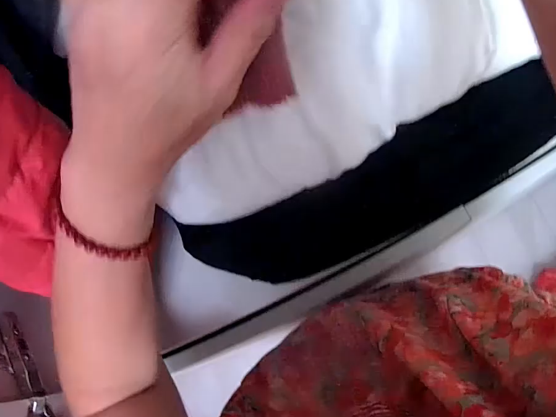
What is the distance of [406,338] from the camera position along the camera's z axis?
216mm

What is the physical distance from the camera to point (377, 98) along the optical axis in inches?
9.91

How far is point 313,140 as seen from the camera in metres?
0.258

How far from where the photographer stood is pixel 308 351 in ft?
0.970

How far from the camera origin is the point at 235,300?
341mm

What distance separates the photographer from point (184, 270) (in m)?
0.347

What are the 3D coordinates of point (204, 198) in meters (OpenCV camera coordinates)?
(-0.055, -0.007, 0.283)

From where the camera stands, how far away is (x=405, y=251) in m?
0.375

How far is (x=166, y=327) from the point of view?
362 millimetres

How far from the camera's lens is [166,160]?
162 mm
